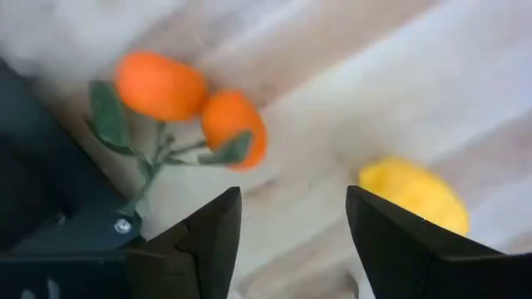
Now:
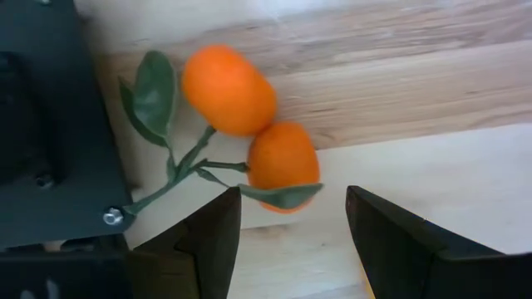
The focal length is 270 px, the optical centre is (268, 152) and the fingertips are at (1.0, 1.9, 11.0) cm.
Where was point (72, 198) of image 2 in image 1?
[86, 223]
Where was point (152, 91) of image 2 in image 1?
[106, 115]
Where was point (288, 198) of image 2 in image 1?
[239, 148]
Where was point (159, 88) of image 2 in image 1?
[109, 111]
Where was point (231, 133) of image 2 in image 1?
[178, 120]
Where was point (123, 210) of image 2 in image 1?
[128, 217]
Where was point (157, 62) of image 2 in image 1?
[100, 90]
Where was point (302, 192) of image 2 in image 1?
[245, 137]
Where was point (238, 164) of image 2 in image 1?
[198, 144]
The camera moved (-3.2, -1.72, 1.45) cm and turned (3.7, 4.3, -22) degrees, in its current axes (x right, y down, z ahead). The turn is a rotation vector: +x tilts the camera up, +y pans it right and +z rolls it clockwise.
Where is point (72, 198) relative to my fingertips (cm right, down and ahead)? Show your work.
Same point in image 1: (86, 223)
Lens distortion: small
Corrected for the turn = (86, 223) rotated by (-3.7, -4.3, 22) degrees = (35, 163)
Shift in x = 35 - 72 = -37 px
Pixels from centre = 35 - 268 = -233 px
Depth = (focal length · move right - pixels from centre · move ahead) / shift = (270 · (-3.2) - (-233) · 1.45) / (-37) = (-864 - (-337.85)) / (-37) = -526.15 / (-37) = 14.2 cm
Right of the camera = (x - centre x) · depth / focal length = (72 - 268) · 14.2 / 270 = -10.3 cm
Down from the camera = (y - centre y) · depth / focal length = (198 - 152) · 14.2 / 270 = 2.4 cm
Offset = (right, down, depth) - fingertips = (-10.3, 2.4, 14.2) - (1.0, 1.9, 11.0) = (-11.3, 0.5, 3.2) cm
Between the fingers? no
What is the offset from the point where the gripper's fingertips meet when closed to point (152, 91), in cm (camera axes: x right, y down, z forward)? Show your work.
Same point in image 1: (106, 115)
Lens distortion: small
Corrected for the turn = (106, 115) rotated by (-3.7, -4.3, 22) degrees = (104, 67)
Shift in x = 104 - 152 = -48 px
Pixels from centre = 104 - 268 = -164 px
Depth = (focal length · move right - pixels from centre · move ahead) / shift = (270 · (-3.2) - (-164) · 1.45) / (-48) = (-864 - (-237.8)) / (-48) = -626.2 / (-48) = 13.0 cm
Right of the camera = (x - centre x) · depth / focal length = (152 - 268) · 13.0 / 270 = -5.6 cm
Down from the camera = (y - centre y) · depth / focal length = (91 - 152) · 13.0 / 270 = -2.9 cm
Offset = (right, down, depth) - fingertips = (-5.6, -2.9, 13.0) - (1.0, 1.9, 11.0) = (-6.6, -4.8, 2.0) cm
Between the fingers? no
